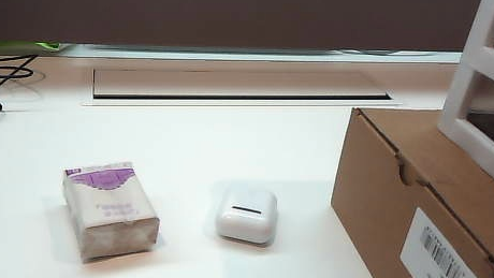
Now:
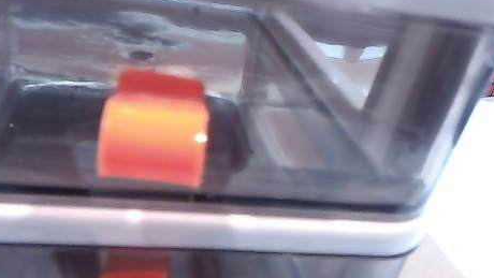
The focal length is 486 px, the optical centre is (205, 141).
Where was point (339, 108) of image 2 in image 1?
out of view
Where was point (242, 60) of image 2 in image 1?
out of view
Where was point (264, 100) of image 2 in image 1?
out of view
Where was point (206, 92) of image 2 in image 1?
out of view
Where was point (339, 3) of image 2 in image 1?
out of view
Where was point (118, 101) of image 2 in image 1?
out of view
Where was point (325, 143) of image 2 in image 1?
out of view
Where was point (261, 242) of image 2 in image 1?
out of view
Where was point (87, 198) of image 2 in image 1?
out of view
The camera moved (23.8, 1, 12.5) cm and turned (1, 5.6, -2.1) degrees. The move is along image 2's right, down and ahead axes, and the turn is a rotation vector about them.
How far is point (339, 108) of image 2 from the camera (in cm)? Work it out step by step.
In image 1: out of view, so can't triangulate
Depth: about 9.0 cm
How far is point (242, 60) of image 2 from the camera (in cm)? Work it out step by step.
In image 1: out of view, so can't triangulate
Depth: about 8.6 cm
